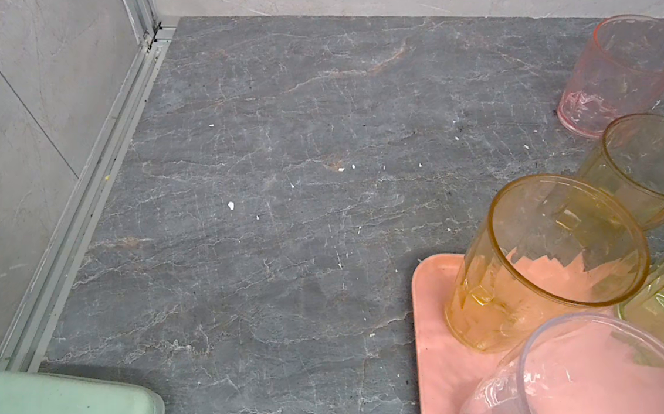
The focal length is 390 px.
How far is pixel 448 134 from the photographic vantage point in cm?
48.8

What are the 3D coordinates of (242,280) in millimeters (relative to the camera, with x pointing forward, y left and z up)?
(377, 90, -68)

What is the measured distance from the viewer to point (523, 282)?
0.781 feet

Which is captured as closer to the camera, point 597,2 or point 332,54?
point 332,54

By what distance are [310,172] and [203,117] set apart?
0.532 feet

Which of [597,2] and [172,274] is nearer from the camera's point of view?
[172,274]

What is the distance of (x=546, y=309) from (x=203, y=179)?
34.2cm

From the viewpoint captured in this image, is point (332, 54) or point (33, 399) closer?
point (33, 399)

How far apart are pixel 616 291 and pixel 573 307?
0.033 metres

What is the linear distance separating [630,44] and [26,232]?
2.230 ft

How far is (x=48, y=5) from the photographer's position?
41.6cm

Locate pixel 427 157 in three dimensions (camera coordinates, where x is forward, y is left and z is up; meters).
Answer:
(0.468, -0.101, 0.050)

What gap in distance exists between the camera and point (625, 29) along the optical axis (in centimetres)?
46.6

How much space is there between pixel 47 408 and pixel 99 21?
473 millimetres

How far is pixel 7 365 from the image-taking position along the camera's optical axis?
13.84 inches

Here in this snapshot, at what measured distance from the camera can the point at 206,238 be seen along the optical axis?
1.307ft

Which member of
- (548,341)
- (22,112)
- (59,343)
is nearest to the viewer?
(548,341)

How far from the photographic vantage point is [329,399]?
0.327m

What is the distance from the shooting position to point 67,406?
0.883ft

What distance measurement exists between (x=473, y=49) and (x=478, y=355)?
38.3cm

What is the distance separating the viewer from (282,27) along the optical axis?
58.9cm

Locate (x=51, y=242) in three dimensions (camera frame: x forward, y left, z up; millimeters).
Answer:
(432, 347, -41)

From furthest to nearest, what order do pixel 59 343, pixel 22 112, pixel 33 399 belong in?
pixel 22 112
pixel 59 343
pixel 33 399
